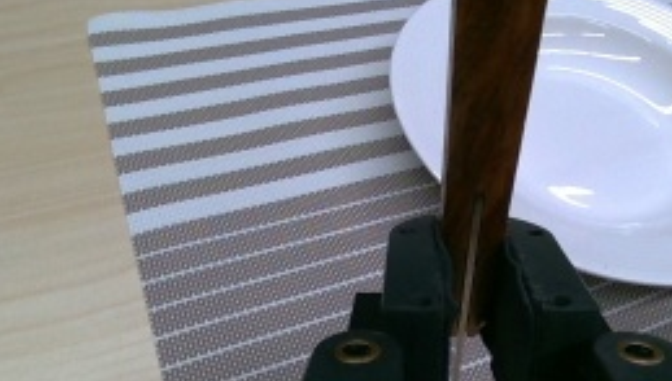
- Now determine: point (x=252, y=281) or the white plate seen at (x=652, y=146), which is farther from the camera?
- The white plate seen at (x=652, y=146).
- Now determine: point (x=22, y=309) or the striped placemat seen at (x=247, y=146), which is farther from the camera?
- The striped placemat seen at (x=247, y=146).
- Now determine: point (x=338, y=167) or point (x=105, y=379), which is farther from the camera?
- Point (x=338, y=167).
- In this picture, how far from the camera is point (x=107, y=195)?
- 10.4 inches.
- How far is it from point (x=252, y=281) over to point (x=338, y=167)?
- 2.8 inches.
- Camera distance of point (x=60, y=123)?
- 11.4 inches.
